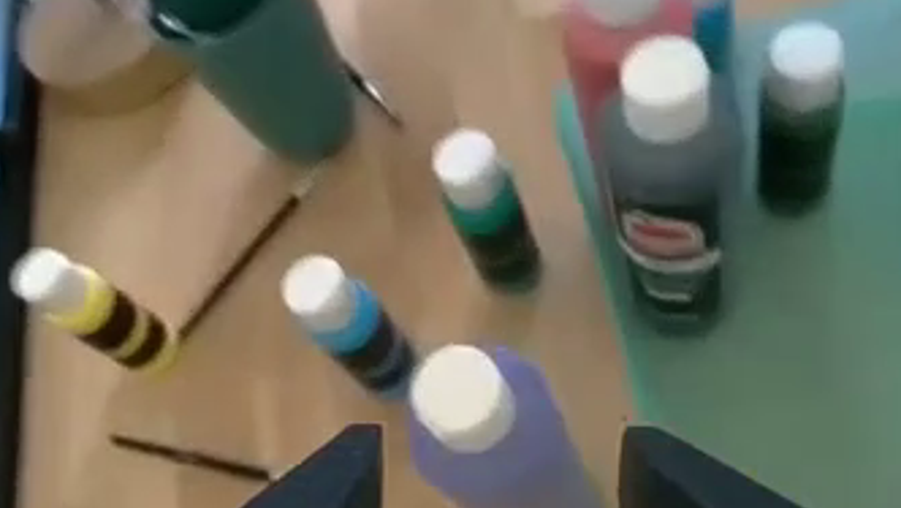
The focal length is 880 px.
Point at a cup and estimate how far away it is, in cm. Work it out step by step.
Pixel: (232, 1)
Edge pixels: (199, 73), (320, 18)
Size in pixels = sqrt((320 - 199)^2 + (73 - 18)^2) = 133 px
Physical size ≈ 6.7 cm
Distance from the camera = focal length * physical size / size in pixels = 880 * 6.7 / 133 = 44.3 cm
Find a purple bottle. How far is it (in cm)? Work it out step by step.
Pixel: (497, 455)
Edge pixels: (435, 488), (566, 429)
Size in pixels = sqrt((566 - 435)^2 + (488 - 429)^2) = 144 px
Physical size ≈ 4.7 cm
Distance from the camera = focal length * physical size / size in pixels = 880 * 4.7 / 144 = 28.7 cm
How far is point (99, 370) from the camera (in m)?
0.508
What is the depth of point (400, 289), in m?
0.470
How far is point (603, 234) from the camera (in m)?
0.447
